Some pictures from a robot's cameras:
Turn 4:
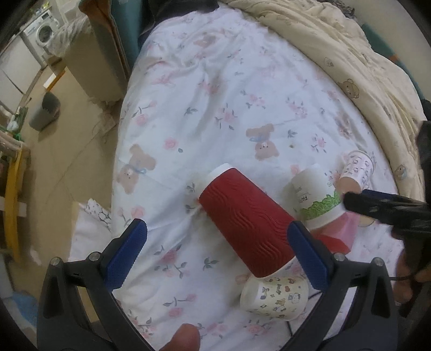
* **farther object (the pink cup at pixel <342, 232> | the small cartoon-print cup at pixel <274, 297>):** The pink cup.
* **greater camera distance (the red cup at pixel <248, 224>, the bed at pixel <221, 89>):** The bed.
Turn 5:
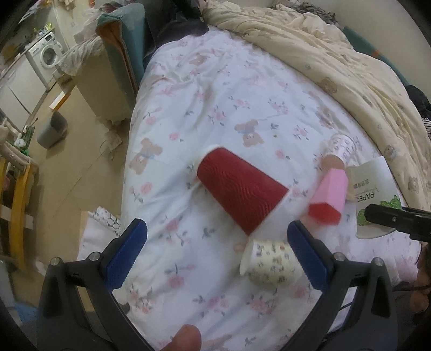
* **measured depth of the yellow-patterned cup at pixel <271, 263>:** 17 cm.
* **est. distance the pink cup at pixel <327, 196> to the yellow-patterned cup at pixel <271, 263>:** 14 cm.
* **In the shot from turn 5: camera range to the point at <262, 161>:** 29 cm.
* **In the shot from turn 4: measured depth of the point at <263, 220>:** 16 cm.
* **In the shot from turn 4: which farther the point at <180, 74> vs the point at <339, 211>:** The point at <180, 74>.
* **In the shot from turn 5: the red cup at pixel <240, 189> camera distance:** 20 cm.
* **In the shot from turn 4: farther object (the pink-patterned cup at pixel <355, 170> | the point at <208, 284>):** The pink-patterned cup at pixel <355, 170>.
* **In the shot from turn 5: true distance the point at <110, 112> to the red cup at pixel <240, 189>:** 86 cm.
